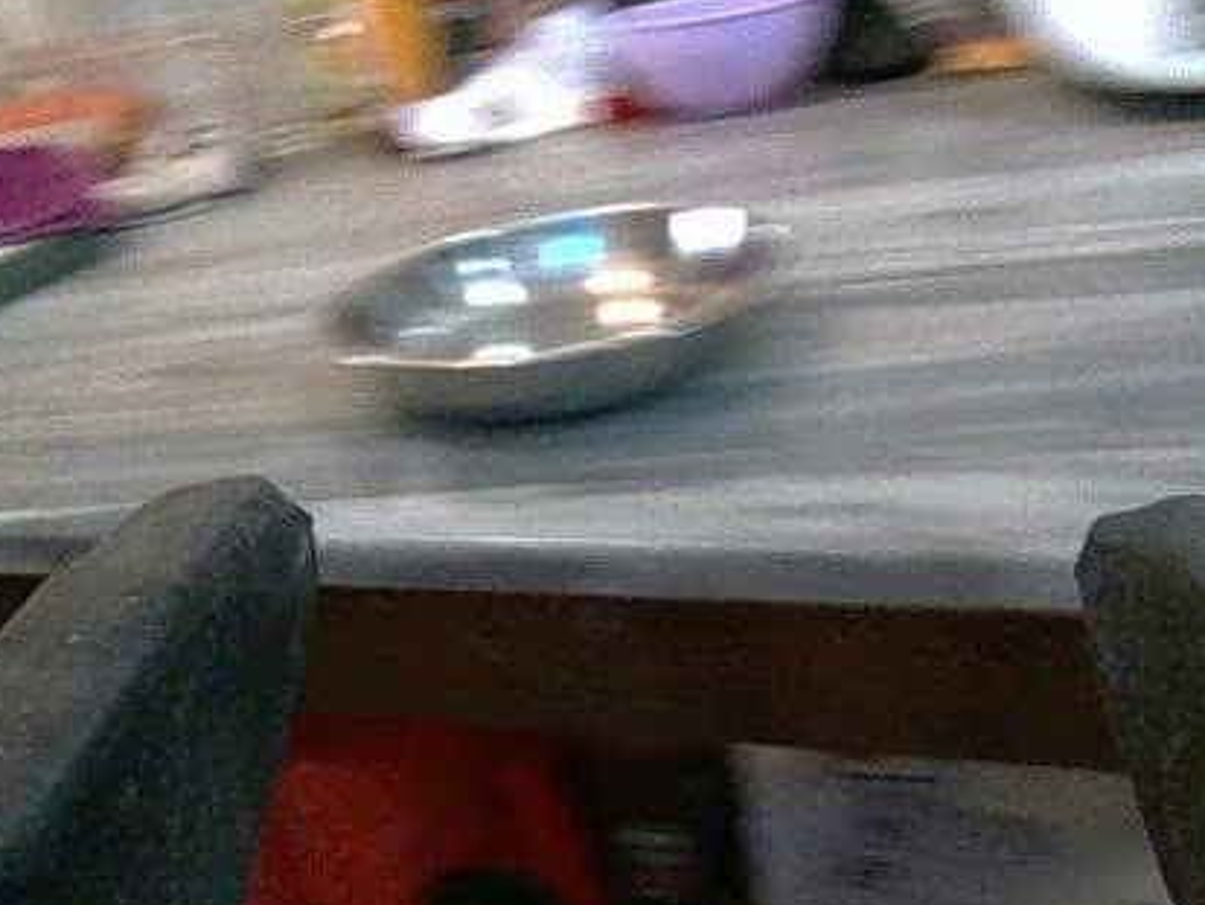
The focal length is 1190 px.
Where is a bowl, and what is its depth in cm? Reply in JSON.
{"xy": [577, 309], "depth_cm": 41.2}
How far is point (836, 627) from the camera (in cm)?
28.3
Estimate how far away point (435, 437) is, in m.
0.360
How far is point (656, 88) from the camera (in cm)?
74.0
